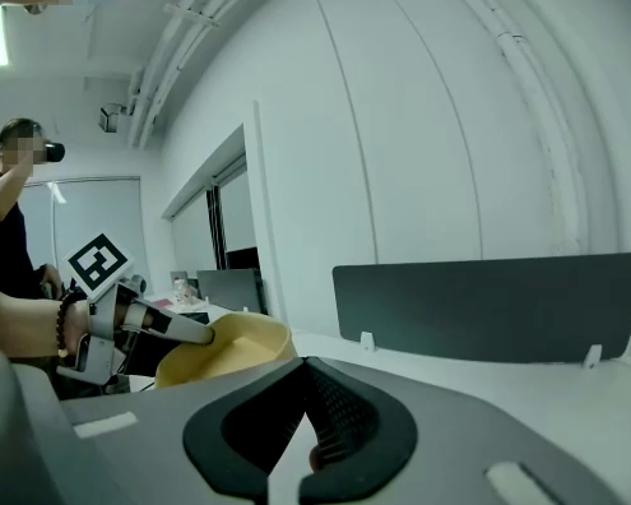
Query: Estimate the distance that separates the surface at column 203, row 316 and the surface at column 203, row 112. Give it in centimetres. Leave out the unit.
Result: 151.6
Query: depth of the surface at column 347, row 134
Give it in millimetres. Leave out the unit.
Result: 596
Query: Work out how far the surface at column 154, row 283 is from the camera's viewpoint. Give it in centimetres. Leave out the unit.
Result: 202.2
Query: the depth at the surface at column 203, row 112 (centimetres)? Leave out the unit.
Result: 120.5
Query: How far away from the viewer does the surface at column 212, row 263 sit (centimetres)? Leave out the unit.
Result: 157.6
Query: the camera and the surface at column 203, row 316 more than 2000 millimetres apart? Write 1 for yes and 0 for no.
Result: 0
